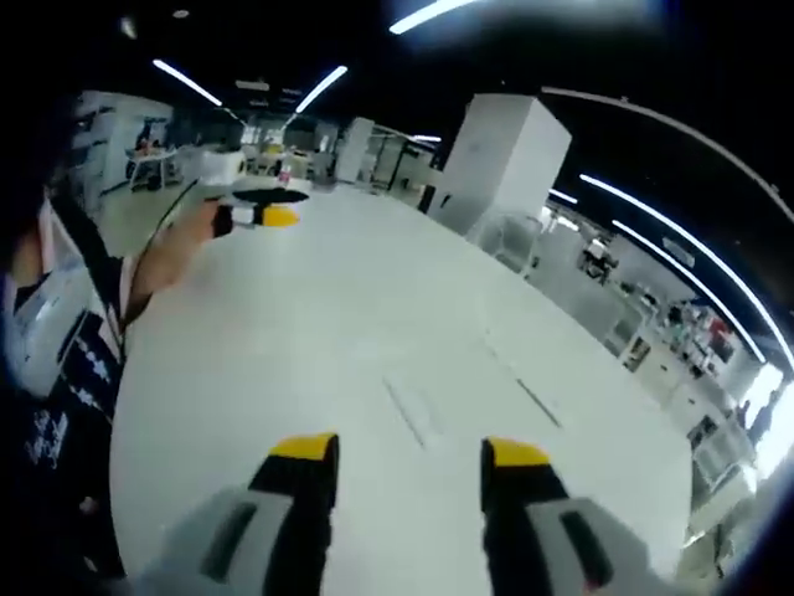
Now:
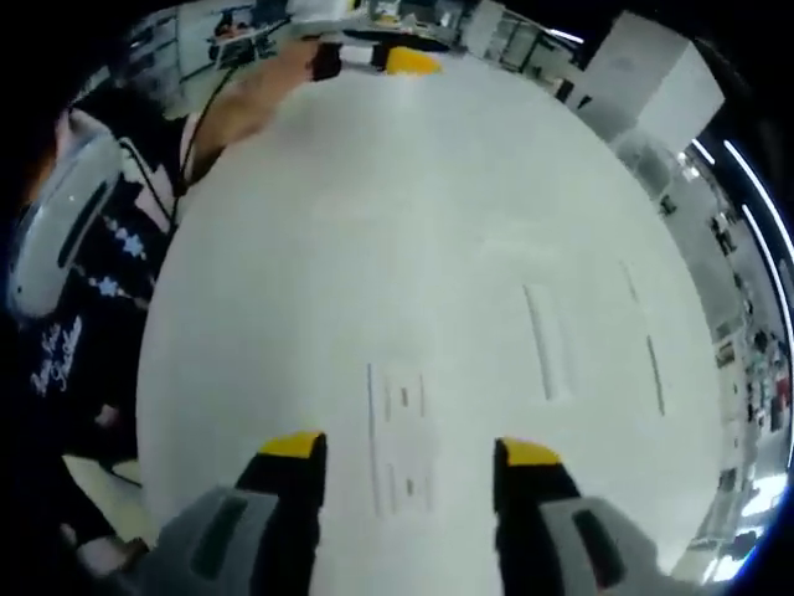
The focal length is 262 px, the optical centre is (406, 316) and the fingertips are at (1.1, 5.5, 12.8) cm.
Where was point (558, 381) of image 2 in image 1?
[428, 432]
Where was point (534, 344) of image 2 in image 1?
[398, 413]
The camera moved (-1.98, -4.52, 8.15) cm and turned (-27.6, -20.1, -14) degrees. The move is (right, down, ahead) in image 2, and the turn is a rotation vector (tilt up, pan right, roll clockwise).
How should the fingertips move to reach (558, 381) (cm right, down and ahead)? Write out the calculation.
Match in image 1: (428, 432)
Lens distortion: large, but it has little effect on this depth
With the camera's turn undone = (428, 432) rotated by (27.6, 20.1, 14) degrees = (507, 316)
Shift in y = 316 - 381 = -65 px
Pixels from centre = 316 - 316 = 0 px
Depth = (focal length · move down - pixels from centre · move ahead) / shift = (262 · (-4.52) - 0 · 8.15) / (-65) = (-1184.24 - 0) / (-65) = -1184.24 / (-65) = 18.2 cm
Right of the camera ≈ 12.4 cm
Down from the camera ≈ 5.3 cm
Offset = (right, down, depth) - fingertips = (12.4, 5.3, 18.2) - (1.1, 5.5, 12.8) = (11.3, -0.2, 5.4) cm
Is that point where the fingertips would close? no
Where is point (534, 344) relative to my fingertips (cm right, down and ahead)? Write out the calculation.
Match in image 1: (398, 413)
Lens distortion: small
With the camera's turn undone = (398, 413) rotated by (27.6, 20.1, 14) degrees = (484, 291)
Shift in y = 291 - 344 = -53 px
Pixels from centre = 291 - 316 = -25 px
Depth = (focal length · move down - pixels from centre · move ahead) / shift = (262 · (-4.52) - (-25) · 8.15) / (-53) = (-1184.24 - (-203.75)) / (-53) = -980.49 / (-53) = 18.5 cm
Right of the camera ≈ 9.9 cm
Down from the camera ≈ 2.2 cm
Offset = (right, down, depth) - fingertips = (9.9, 2.2, 18.5) - (1.1, 5.5, 12.8) = (8.8, -3.3, 5.7) cm
Is that point where the fingertips would close? no
